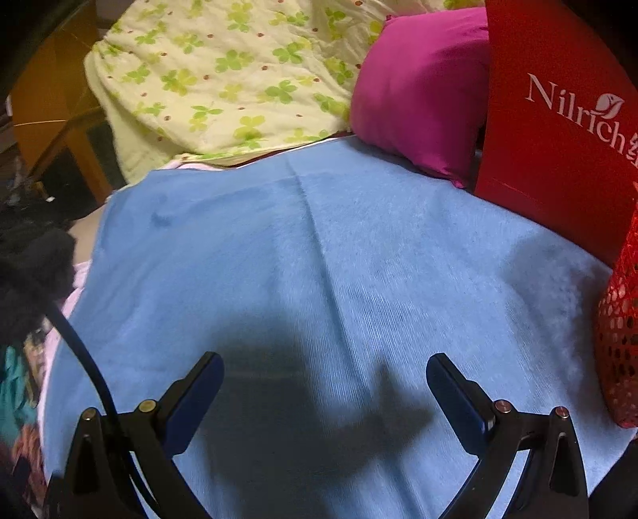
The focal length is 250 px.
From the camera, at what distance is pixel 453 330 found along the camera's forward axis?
0.534ft

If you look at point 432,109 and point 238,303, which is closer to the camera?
point 238,303

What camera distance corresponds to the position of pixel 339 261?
0.736ft

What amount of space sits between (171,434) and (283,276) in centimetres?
18.2

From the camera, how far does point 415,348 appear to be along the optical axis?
0.160m

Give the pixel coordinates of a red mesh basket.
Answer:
(620, 339)

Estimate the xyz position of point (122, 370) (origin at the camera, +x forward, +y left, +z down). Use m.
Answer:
(0.195, 0.228, 0.101)

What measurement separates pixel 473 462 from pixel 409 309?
0.126 meters

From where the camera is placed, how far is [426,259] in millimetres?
213

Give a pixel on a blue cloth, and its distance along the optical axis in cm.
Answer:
(319, 280), 21.5 cm

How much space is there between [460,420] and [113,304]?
42.7cm

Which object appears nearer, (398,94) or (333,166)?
(398,94)

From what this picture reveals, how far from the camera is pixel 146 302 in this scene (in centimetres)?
26.0

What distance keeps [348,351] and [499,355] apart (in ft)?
0.381

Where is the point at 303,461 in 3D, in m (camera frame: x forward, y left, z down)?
(0.123, 0.012, 0.113)

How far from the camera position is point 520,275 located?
0.182 metres

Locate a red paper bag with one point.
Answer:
(558, 120)

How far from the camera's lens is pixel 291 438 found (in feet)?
0.442

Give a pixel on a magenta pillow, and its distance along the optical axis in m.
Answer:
[419,88], 0.247 m

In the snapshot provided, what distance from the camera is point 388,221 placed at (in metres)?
0.256

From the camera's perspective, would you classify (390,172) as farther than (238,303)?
Yes
